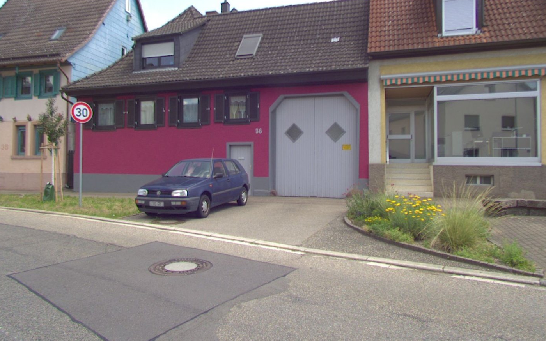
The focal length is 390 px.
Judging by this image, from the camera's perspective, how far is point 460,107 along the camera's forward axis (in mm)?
16511

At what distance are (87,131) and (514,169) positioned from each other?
54.1ft

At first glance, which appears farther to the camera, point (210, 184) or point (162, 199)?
point (210, 184)

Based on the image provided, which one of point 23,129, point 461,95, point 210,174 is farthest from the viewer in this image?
point 23,129

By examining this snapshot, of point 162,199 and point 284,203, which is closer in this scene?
point 162,199

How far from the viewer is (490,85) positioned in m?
13.9

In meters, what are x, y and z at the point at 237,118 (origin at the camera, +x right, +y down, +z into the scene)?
(-1.51, -2.16, 16.40)

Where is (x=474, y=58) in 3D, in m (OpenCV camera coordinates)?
(6.39, -3.49, 12.61)

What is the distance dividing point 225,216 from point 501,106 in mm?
12715

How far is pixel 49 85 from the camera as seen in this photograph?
60.1 feet

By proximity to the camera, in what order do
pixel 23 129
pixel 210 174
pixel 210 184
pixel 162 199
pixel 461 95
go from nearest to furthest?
1. pixel 162 199
2. pixel 210 184
3. pixel 210 174
4. pixel 461 95
5. pixel 23 129

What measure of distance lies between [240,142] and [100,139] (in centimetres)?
662

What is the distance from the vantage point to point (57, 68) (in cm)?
1670

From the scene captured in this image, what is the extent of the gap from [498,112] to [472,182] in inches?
200

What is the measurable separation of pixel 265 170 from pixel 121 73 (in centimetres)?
799

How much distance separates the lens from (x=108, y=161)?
16.6 metres

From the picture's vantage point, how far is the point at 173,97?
15.7 meters

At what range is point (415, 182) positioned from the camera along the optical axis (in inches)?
538

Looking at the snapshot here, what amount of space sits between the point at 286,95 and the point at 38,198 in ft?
34.1

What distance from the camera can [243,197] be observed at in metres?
11.6

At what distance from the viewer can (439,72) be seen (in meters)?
12.7

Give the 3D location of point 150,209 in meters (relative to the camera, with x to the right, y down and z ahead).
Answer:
(-2.83, 0.87, 8.88)

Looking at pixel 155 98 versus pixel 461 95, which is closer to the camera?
pixel 461 95
